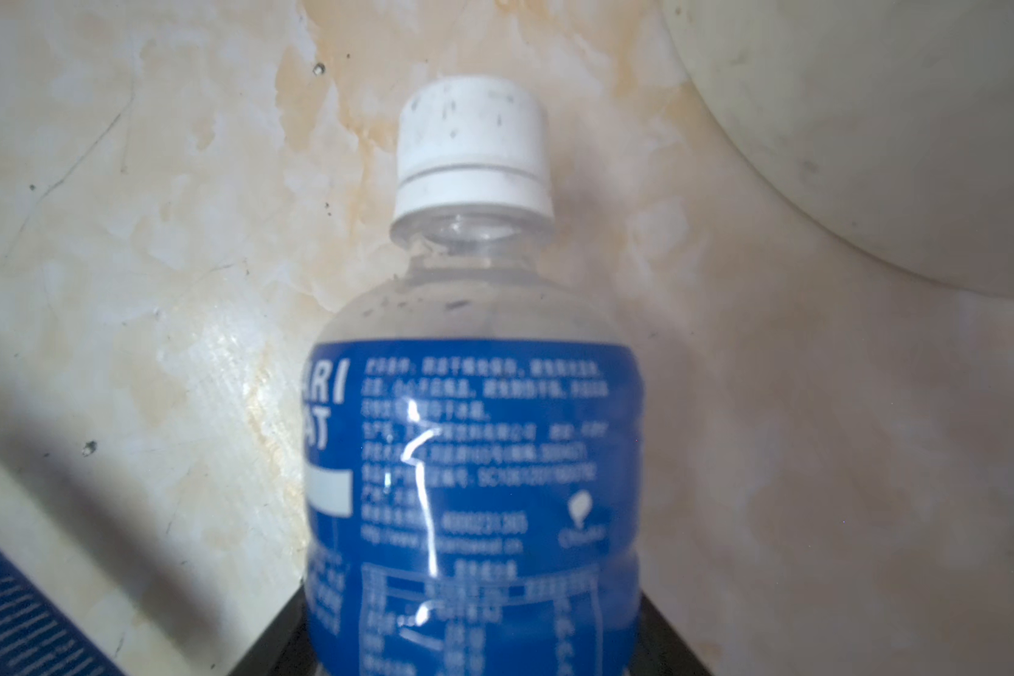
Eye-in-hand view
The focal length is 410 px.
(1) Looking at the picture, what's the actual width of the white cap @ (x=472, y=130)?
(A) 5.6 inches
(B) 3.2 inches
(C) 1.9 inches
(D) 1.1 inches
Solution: D
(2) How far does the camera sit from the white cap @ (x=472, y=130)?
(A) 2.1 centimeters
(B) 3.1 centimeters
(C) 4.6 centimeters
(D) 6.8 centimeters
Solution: D
